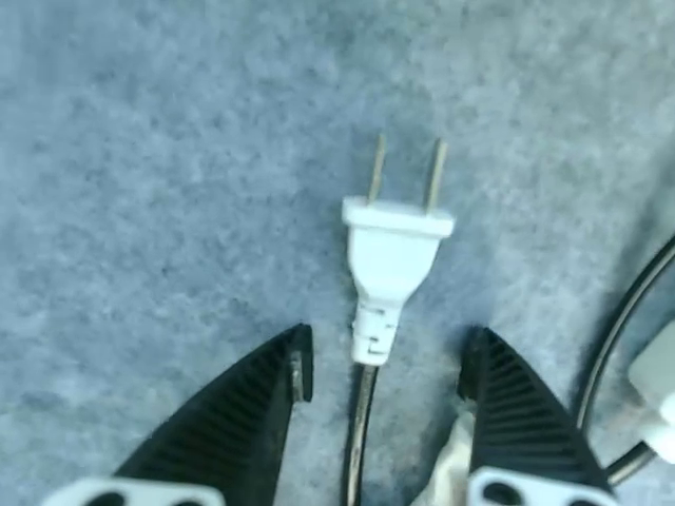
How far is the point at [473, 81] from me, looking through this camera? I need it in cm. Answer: 12.1 centimeters
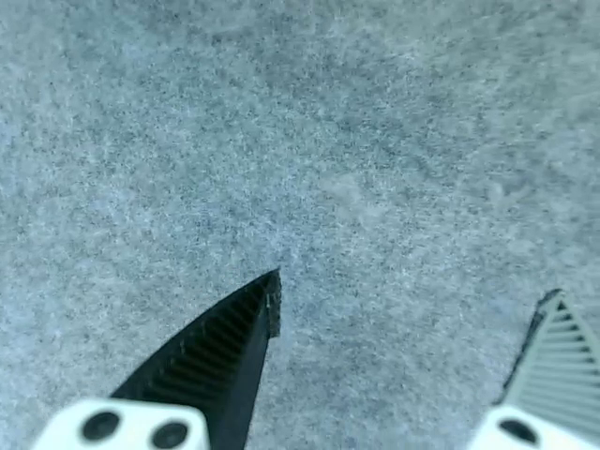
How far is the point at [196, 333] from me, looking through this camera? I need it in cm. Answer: 9.9 centimeters
